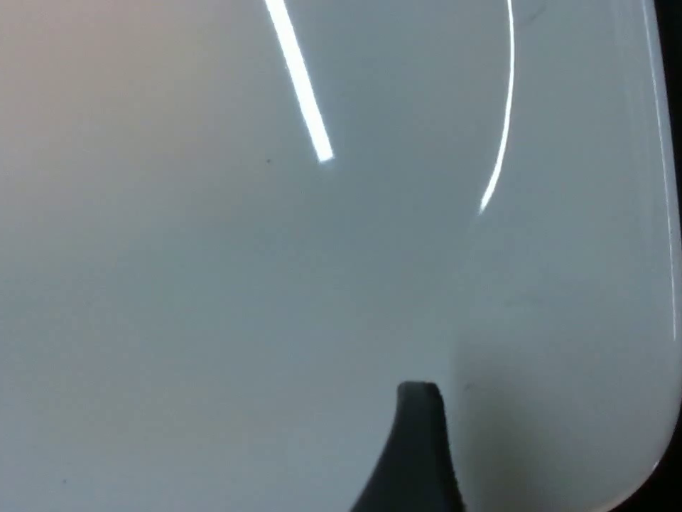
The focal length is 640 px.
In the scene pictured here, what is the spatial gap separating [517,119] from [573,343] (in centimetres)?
4.6

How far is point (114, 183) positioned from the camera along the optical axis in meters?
0.145

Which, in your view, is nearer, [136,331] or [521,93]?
[521,93]

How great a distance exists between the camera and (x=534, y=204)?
12.8 cm

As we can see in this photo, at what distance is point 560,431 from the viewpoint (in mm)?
126

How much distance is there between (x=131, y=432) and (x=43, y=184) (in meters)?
0.063

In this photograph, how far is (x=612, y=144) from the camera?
11.9 centimetres

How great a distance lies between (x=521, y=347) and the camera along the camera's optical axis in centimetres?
13.0

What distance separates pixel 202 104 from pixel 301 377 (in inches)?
2.52

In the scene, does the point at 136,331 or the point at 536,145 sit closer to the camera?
the point at 536,145

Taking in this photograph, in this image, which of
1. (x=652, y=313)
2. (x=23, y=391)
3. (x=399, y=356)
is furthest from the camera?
(x=23, y=391)

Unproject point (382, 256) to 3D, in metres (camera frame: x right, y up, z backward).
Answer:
(0.009, 0.000, -0.140)

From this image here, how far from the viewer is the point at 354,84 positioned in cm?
13.1

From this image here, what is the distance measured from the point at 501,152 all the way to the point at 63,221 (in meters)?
0.100

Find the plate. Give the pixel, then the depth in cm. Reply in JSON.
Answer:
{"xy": [175, 249], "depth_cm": 14.6}

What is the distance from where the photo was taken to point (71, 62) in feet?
0.458

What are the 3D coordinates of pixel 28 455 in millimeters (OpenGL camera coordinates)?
(-80, -51, -166)

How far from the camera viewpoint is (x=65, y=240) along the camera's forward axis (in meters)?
0.151
